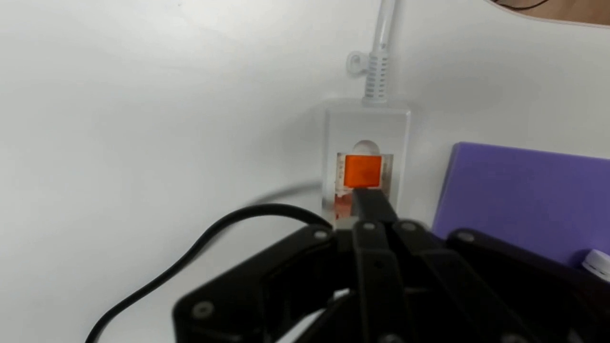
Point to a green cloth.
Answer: No green cloth visible
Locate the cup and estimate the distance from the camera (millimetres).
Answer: Not in this picture
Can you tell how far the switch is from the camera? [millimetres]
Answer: 211
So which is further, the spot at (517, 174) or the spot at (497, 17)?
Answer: spot at (517, 174)
